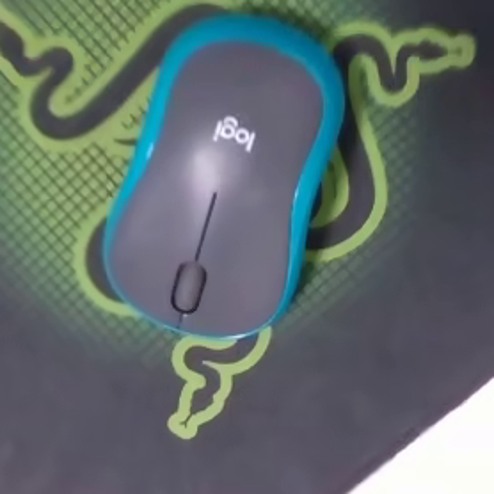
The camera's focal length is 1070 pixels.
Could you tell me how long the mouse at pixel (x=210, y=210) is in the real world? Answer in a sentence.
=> The maximum extent of the mouse at pixel (x=210, y=210) is roughly 10 centimeters.
